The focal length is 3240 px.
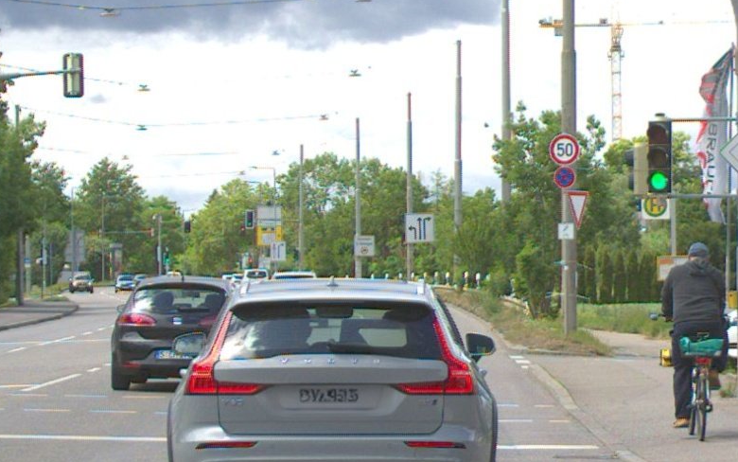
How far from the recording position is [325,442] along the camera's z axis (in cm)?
1700

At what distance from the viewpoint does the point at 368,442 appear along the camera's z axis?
55.7 ft

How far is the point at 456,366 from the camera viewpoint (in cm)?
1708

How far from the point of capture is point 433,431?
17014 mm

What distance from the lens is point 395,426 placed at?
17.1 m

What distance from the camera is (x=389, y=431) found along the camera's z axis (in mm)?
16892

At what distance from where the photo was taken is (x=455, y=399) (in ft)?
55.8

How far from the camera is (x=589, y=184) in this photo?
61.7 m

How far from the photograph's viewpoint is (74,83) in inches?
2819
